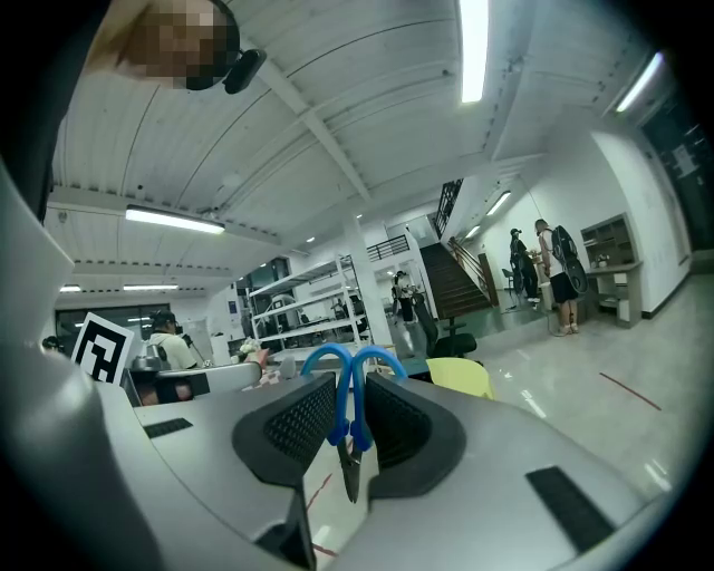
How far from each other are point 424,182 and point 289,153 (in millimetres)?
1841

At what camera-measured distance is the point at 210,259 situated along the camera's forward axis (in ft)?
9.036

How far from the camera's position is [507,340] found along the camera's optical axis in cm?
184.6

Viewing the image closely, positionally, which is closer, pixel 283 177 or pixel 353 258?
pixel 283 177

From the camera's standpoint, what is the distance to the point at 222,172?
48.69 inches

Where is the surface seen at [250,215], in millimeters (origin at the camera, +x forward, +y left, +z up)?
(2093, 1523, 1061)

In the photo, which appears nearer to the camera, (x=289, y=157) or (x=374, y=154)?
(x=289, y=157)

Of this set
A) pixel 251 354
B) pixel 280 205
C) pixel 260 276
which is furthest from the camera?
pixel 260 276

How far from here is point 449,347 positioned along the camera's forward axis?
1634mm

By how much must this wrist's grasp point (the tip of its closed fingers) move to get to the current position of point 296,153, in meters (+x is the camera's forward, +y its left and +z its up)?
(1.291, 0.602, 1.448)

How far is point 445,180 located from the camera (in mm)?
2006

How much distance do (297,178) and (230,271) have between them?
3093mm

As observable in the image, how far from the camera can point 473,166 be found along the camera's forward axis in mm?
1819

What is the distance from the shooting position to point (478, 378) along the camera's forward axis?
2.043 ft

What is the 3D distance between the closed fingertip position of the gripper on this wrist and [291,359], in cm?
197.3

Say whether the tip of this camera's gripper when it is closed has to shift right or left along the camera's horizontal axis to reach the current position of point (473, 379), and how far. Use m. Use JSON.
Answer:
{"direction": "right", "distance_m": 0.559}

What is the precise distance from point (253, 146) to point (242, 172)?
0.346 m

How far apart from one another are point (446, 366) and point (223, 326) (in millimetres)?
5949

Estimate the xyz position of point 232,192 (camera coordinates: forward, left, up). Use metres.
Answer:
(1.557, 1.447, 1.138)

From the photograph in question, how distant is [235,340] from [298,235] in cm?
426.9

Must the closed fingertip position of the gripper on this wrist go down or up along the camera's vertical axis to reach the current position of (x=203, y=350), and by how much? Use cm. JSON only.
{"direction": "down", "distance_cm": 164.1}

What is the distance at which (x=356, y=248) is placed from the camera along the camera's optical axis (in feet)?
8.147

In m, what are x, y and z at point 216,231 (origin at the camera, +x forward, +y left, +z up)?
(1.659, 1.701, 0.706)

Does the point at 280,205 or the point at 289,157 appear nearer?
the point at 289,157

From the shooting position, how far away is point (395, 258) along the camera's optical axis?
7147 mm

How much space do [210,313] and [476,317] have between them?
23.165 ft

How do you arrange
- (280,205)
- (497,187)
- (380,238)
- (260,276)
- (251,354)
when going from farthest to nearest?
(380,238)
(260,276)
(497,187)
(280,205)
(251,354)
